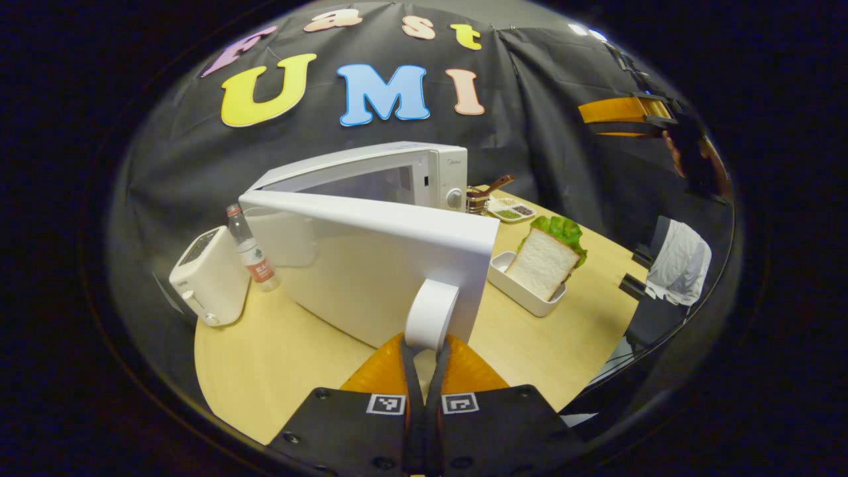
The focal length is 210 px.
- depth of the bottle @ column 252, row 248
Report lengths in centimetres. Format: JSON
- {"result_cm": 35.4}
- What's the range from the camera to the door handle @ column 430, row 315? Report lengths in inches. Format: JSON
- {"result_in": 4.5}
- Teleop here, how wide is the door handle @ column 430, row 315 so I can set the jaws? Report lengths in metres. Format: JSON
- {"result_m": 0.024}
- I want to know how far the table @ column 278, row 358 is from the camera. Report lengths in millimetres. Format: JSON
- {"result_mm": 261}
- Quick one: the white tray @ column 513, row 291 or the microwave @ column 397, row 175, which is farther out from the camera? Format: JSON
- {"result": "microwave"}
